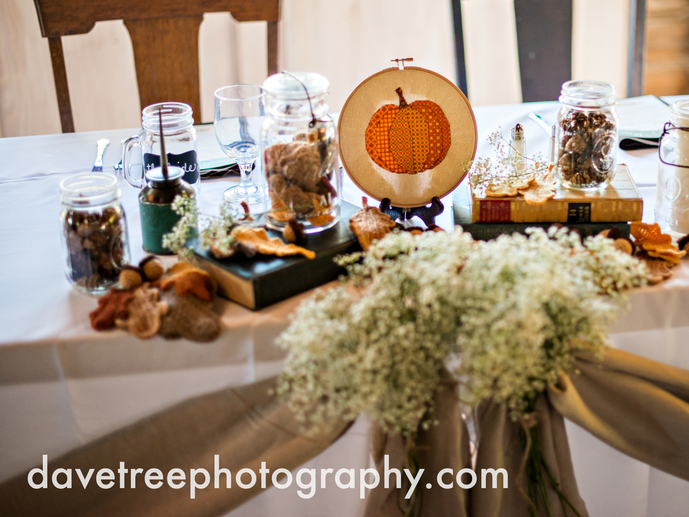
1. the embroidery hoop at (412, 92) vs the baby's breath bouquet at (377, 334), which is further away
The embroidery hoop
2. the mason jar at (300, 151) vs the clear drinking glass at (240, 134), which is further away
The clear drinking glass
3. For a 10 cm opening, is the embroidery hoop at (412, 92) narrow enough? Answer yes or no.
No
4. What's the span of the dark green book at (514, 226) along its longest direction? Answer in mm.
~208 mm
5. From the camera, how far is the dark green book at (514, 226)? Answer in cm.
~125.1 cm
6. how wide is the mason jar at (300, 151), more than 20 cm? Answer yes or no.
No
